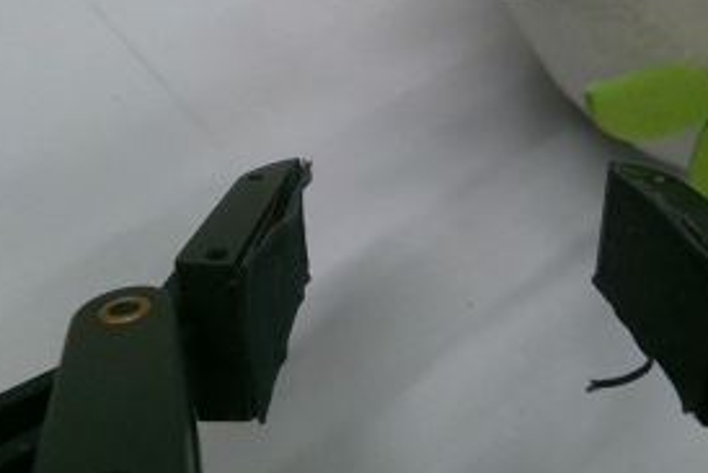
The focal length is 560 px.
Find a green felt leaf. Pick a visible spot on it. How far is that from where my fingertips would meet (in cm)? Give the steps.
Where the fingertips would meet: pixel (453, 210), depth: about 11.4 cm
Green felt leaf: pixel (647, 102), depth: about 10.7 cm
Forward = object depth - fingertip depth = 10.7 - 11.4 = -0.7 cm
Right of the fingertips: about 3.7 cm
Down from the fingertips: about -2.1 cm
Distance = sqrt(forward^2 + right^2 + down^2) = sqrt((-0.7)^2 + 3.7^2 + (-2.1)^2) = 4.3 cm
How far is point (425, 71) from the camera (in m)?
0.164
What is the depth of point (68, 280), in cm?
12.2
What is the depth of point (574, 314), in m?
0.134
